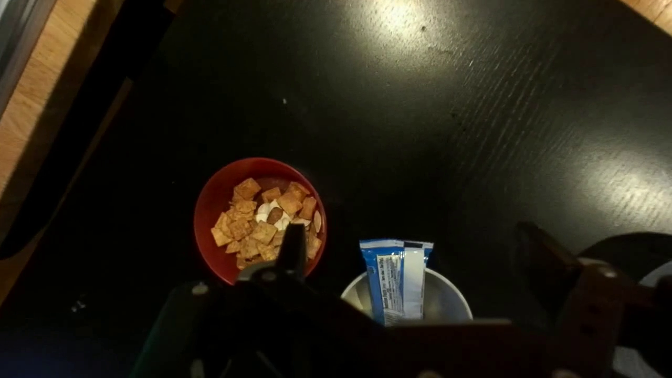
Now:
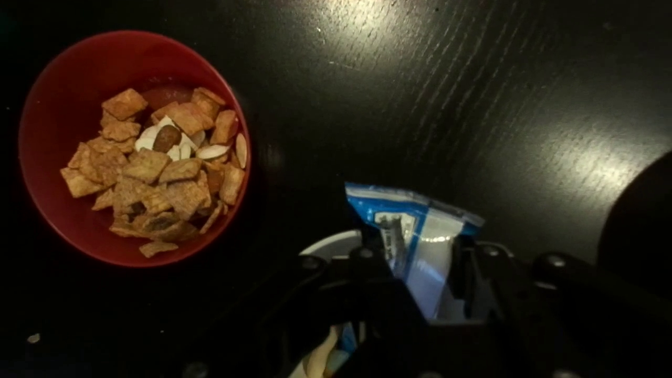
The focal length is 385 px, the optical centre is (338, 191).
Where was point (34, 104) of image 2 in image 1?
[203, 194]
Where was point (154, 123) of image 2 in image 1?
[264, 200]
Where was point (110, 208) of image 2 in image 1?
[236, 252]
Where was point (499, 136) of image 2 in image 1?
[485, 221]
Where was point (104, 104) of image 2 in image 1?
[235, 187]
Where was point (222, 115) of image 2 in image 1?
[307, 201]
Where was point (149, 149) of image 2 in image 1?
[264, 221]
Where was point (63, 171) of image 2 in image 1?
[212, 229]
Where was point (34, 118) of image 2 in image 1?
[202, 202]
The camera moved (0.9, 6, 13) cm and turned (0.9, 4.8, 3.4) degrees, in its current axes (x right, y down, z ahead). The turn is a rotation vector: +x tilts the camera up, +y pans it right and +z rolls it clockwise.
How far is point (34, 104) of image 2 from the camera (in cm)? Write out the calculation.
Match in image 1: (203, 194)
Lens distortion: small
Corrected for the turn = (203, 194) rotated by (-0.9, -4.8, -3.4) degrees = (166, 210)
Disparity in x = 166 - 34 = 132 px
Pixels from centre = 166 - 338 = -172 px
Depth = (focal length * move right - pixels from centre * move ahead) / disparity = (385 * 0.9 - (-172) * 13) / 132 = (346.5 - (-2236)) / 132 = 2582.5 / 132 = 19.6 cm
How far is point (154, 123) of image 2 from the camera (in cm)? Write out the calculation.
Match in image 1: (264, 200)
Lens distortion: small
Corrected for the turn = (264, 200) rotated by (-0.9, -4.8, -3.4) degrees = (231, 212)
Disparity in y = 212 - 123 = 89 px
Pixels from centre = 212 - 191 = 21 px
Depth = (focal length * move down - pixels from centre * move ahead) / disparity = (385 * 6 - 21 * 13) / 89 = (2310 - 273) / 89 = 2037 / 89 = 22.9 cm
